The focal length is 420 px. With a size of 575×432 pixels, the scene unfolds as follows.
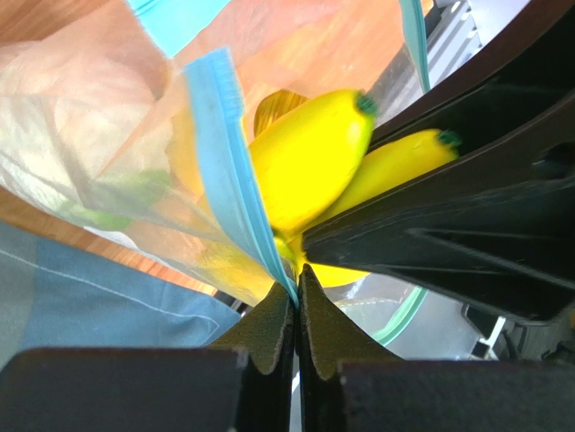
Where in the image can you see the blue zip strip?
(220,148)

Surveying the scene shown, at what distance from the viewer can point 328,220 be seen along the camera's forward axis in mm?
132

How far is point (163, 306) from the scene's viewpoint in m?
0.298

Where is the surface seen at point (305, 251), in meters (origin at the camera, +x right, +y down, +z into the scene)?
(0.006, 0.011, 0.135)

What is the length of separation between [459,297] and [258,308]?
0.069 m

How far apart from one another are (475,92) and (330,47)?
1.149 ft

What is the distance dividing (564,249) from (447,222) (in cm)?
3.3

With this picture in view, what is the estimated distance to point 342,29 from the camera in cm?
44.0

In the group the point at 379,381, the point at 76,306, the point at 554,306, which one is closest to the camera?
the point at 379,381

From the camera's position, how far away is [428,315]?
64.8 cm

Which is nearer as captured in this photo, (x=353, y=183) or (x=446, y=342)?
(x=353, y=183)

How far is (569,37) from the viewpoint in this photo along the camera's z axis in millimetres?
100

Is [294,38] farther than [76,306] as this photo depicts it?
Yes

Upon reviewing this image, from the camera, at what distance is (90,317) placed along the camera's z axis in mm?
240

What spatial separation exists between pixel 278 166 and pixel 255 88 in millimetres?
285

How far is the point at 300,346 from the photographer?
79 mm

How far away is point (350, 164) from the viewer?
0.400 ft

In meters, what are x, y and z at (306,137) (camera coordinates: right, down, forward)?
(0.005, -0.022, 0.119)
